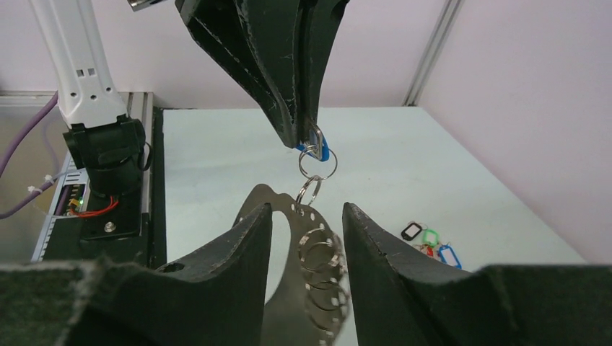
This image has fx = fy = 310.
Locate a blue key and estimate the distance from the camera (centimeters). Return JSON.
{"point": [322, 151], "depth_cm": 15.4}
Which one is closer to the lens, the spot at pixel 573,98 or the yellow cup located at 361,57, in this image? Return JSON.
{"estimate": null}
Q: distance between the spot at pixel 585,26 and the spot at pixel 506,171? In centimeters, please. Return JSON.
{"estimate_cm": 30.3}
